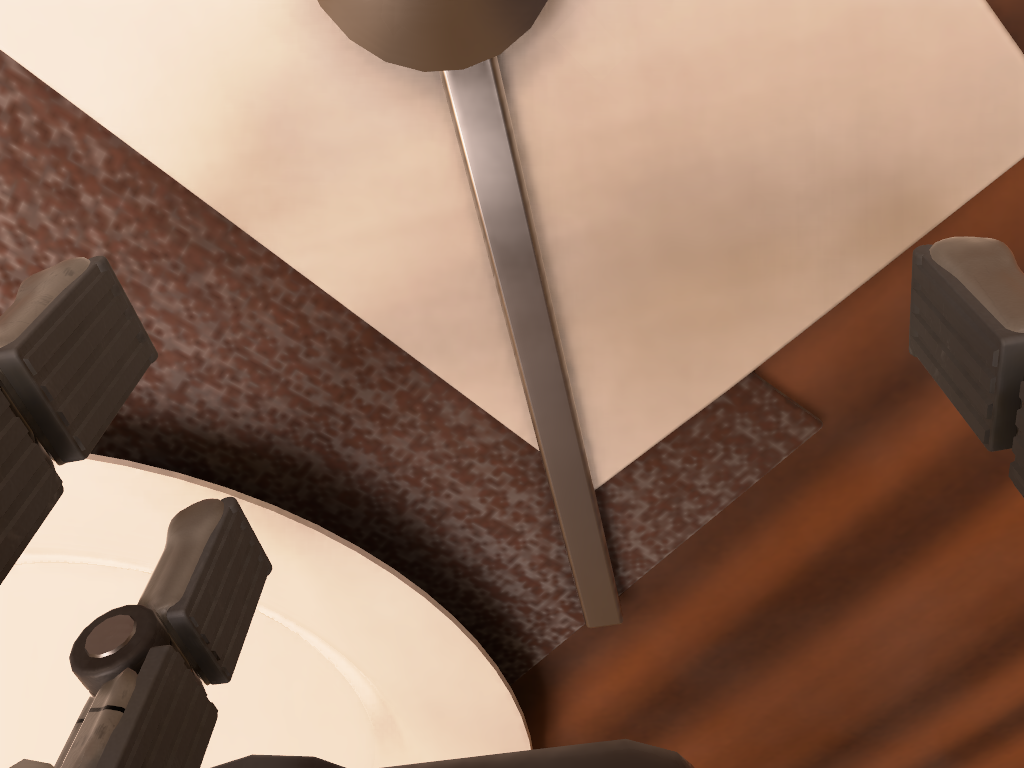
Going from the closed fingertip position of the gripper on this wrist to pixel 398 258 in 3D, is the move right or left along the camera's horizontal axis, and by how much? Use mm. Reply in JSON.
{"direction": "left", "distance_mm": 28}

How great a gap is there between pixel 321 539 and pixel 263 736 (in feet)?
0.352

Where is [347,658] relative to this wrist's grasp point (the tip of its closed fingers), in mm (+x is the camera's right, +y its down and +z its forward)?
(-50, 80, 87)

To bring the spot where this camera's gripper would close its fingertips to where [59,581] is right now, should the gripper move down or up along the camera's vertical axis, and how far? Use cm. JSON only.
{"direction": "down", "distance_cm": 5.8}

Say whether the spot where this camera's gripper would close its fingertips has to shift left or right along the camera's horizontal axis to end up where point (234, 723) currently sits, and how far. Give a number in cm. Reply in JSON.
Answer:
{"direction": "left", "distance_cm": 9.2}

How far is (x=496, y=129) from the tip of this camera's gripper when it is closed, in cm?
4.7

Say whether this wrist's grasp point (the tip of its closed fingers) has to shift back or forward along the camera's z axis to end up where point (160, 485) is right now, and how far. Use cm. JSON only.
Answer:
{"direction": "forward", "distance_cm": 4.6}

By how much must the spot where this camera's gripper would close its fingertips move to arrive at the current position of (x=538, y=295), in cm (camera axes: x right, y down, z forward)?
(0.1, -1.6, 3.0)

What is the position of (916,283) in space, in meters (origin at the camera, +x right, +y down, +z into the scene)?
(0.066, -0.016, 0.140)

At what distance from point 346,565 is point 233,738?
0.347 feet

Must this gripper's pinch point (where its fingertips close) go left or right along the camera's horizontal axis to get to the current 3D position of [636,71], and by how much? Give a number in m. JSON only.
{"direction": "right", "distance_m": 0.019}

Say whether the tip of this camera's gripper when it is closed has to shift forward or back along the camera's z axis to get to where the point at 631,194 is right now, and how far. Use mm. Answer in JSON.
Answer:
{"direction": "forward", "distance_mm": 21}

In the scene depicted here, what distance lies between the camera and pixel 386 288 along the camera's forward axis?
187 millimetres

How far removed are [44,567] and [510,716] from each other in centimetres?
13.5

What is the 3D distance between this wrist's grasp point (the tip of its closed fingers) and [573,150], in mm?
46

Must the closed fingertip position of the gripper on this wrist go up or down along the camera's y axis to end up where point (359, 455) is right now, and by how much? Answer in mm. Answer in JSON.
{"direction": "down", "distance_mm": 21}

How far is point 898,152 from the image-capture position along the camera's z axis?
17.1 cm

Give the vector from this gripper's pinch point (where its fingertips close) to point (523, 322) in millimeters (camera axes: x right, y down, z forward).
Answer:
(-2, -10, 34)

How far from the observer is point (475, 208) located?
174 millimetres

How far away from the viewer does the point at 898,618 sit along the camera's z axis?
256mm
